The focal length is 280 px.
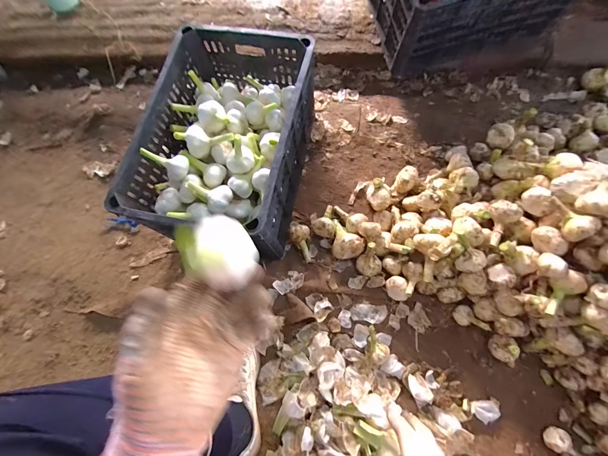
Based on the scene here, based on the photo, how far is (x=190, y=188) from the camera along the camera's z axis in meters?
0.559

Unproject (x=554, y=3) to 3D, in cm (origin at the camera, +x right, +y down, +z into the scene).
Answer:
(58.3, -52.3, 65.1)

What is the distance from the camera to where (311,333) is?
23.84 inches

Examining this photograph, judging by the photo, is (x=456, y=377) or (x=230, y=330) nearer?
(x=230, y=330)

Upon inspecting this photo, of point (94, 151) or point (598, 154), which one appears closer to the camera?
point (598, 154)

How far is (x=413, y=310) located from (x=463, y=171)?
34.2cm

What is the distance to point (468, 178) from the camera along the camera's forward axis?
641 mm

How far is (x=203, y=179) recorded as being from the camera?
1.932 ft

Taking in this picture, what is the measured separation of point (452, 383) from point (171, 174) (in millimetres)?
725

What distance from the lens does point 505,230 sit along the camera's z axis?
1.914 ft

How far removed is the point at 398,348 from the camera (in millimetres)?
613

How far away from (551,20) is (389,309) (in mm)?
820

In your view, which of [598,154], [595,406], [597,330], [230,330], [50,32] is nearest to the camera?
[230,330]

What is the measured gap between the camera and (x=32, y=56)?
2.368 feet

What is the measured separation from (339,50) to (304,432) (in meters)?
0.972

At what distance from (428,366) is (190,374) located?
0.543 meters

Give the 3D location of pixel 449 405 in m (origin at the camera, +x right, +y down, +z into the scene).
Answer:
(0.294, 0.358, 0.563)

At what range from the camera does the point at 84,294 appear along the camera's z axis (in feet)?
2.248

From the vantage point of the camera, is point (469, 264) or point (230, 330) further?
point (469, 264)

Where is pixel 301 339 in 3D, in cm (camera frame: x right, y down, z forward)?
(-0.6, 23.9, 60.2)

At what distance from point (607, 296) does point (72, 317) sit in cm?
108.1

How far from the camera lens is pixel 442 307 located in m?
0.619

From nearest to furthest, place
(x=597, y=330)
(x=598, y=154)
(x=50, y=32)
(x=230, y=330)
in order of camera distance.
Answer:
(x=230, y=330)
(x=597, y=330)
(x=598, y=154)
(x=50, y=32)
